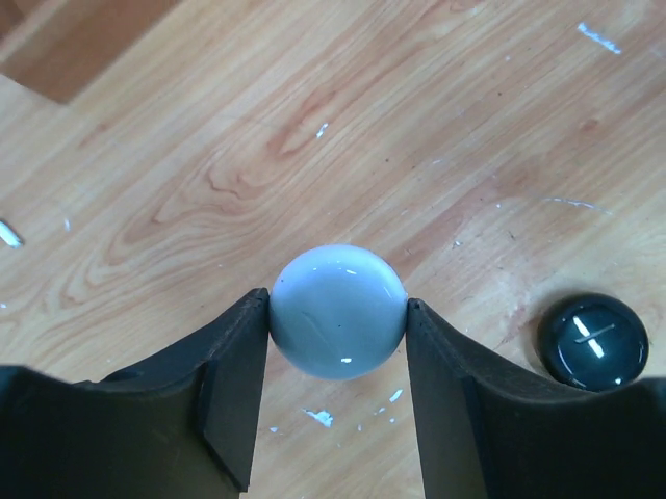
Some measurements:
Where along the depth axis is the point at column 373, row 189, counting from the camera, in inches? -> 8.9 in
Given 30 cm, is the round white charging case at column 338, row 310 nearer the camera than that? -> Yes
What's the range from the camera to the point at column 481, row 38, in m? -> 0.223 m
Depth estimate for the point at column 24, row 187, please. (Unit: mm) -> 250 mm
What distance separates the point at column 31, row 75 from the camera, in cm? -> 21.9 cm
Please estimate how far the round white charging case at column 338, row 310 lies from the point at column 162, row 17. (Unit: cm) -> 22.5 cm
